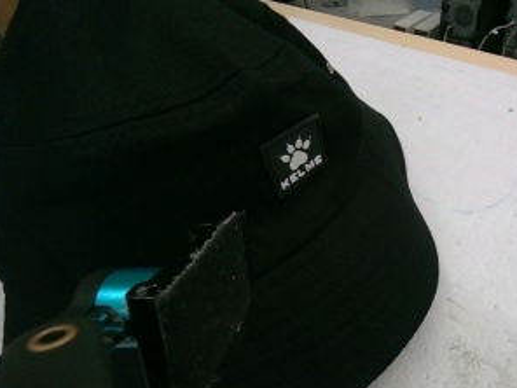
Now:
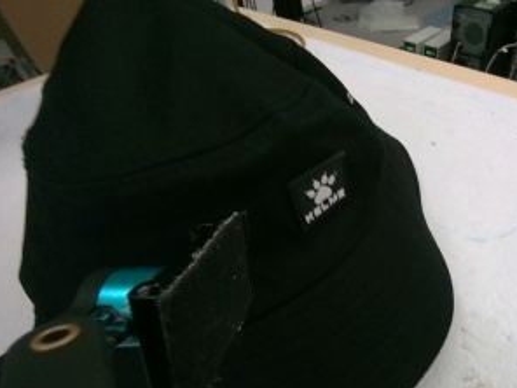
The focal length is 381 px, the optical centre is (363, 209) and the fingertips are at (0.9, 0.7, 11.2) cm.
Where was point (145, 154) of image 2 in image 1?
[104, 113]
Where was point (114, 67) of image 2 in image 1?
[69, 22]
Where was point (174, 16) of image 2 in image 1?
out of view
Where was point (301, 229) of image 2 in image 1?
[277, 196]
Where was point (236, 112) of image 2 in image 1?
[201, 70]
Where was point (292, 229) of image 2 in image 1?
[268, 196]
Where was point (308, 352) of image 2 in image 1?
[288, 322]
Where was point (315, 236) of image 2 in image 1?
[291, 204]
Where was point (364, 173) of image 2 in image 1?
[341, 140]
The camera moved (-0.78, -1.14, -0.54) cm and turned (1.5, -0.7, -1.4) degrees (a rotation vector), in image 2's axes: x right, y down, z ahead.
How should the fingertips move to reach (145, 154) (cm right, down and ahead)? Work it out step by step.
Match in image 1: (104, 113)
Lens distortion: small
Corrected for the turn = (104, 113) rotated by (-1.5, 0.7, 1.4) degrees = (115, 118)
Disparity in y = 118 - 154 = -36 px
Pixels from centre = 118 - 209 = -91 px
Depth = (focal length * move down - pixels from centre * move ahead) / disparity = (381 * (-1.14) - (-91) * (-0.54)) / (-36) = (-434.34 - 49.14) / (-36) = -483.48 / (-36) = 13.4 cm
Right of the camera = (x - centre x) * depth / focal length = (145 - 363) * 13.4 / 381 = -7.7 cm
Down from the camera = (y - centre y) * depth / focal length = (154 - 209) * 13.4 / 381 = -1.9 cm
From the fingertips = (right, down, depth) - fingertips = (-7.7, -1.9, 13.4) - (0.9, 0.7, 11.2) = (-8.6, -2.6, 2.2) cm
Would closing now pinch that exact spot? no
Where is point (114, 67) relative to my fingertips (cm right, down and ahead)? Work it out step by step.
Match in image 1: (69, 22)
Lens distortion: small
Corrected for the turn = (69, 22) rotated by (-1.5, 0.7, 1.4) degrees = (84, 29)
Disparity in y = 29 - 67 = -38 px
Pixels from centre = 29 - 209 = -180 px
Depth = (focal length * move down - pixels from centre * move ahead) / disparity = (381 * (-1.14) - (-180) * (-0.54)) / (-38) = (-434.34 - 97.2) / (-38) = -531.54 / (-38) = 14.0 cm
Right of the camera = (x - centre x) * depth / focal length = (114 - 363) * 14.0 / 381 = -9.1 cm
Down from the camera = (y - centre y) * depth / focal length = (67 - 209) * 14.0 / 381 = -5.2 cm
From the fingertips = (right, down, depth) - fingertips = (-9.1, -5.2, 14.0) - (0.9, 0.7, 11.2) = (-10.0, -5.9, 2.8) cm
Would closing now pinch that exact spot? no
